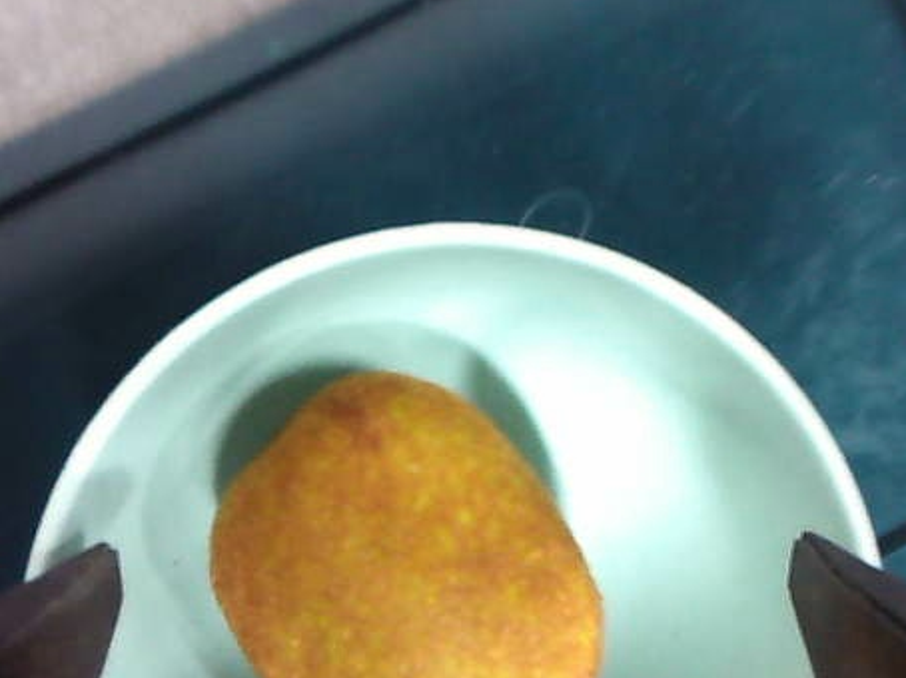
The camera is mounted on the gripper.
Query: What's the left-right and up-down distance between where the gripper is pointing and the dark tray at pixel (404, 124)? Roughly is fine.
Result: left by 0.01 m; up by 0.05 m
Query: The pale teal bowl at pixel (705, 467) - right of the hand or not? (yes/no)
Result: yes
Query: Estimate the distance between the camera and the pale teal bowl. Roughly is fine.
Result: 0.16 m
Query: Distance the end effector must still advance to draw level with the dark tray? Roughly is fine.
Result: 0.09 m
Query: Fingertips to the fruit: how far? Roughly is fine.
Result: 0.02 m
